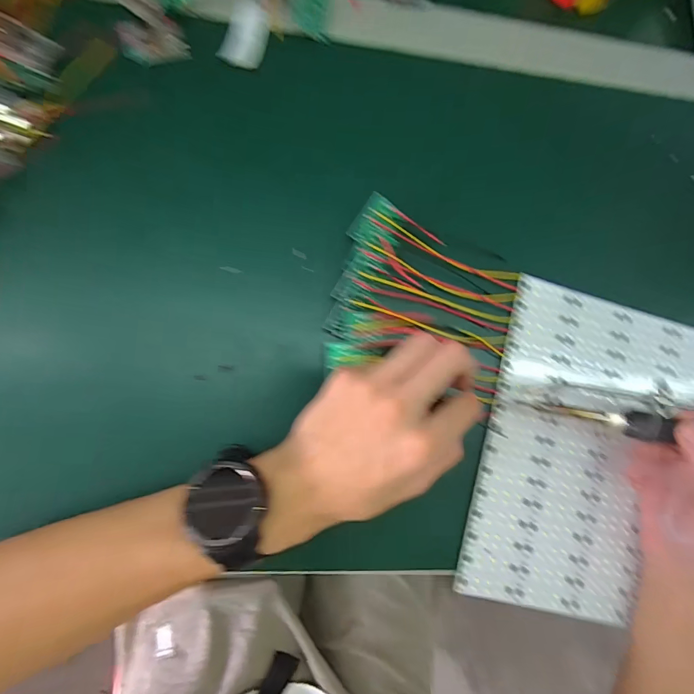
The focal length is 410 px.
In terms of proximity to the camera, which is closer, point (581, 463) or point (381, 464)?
point (381, 464)

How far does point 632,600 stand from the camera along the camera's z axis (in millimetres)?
309

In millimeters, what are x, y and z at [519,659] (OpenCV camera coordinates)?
(439, 792, 1033)

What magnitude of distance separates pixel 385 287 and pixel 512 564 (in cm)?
22.2

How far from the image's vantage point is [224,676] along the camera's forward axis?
0.36 meters

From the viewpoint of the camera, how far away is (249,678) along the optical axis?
36.4 cm

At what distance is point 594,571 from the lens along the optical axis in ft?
1.01

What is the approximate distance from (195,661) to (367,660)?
0.526ft

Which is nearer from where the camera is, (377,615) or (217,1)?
(217,1)

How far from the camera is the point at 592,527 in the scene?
0.31 metres

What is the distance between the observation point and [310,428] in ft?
0.82

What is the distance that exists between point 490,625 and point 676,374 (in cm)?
98.7

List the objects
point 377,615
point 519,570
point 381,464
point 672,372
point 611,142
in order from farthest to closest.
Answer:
point 377,615 → point 611,142 → point 672,372 → point 519,570 → point 381,464

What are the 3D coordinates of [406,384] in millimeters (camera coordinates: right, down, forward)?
(33, 21, 229)

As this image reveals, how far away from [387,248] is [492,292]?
89mm

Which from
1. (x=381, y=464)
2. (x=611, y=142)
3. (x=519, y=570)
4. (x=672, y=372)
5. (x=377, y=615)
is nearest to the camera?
(x=381, y=464)

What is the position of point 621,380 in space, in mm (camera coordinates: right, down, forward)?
(216, 26, 321)

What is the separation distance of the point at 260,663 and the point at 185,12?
0.54 m

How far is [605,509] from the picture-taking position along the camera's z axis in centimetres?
31.2

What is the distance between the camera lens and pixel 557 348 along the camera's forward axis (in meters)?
0.32

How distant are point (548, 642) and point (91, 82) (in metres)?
1.33

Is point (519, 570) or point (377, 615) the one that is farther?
point (377, 615)

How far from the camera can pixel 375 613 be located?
0.41 meters
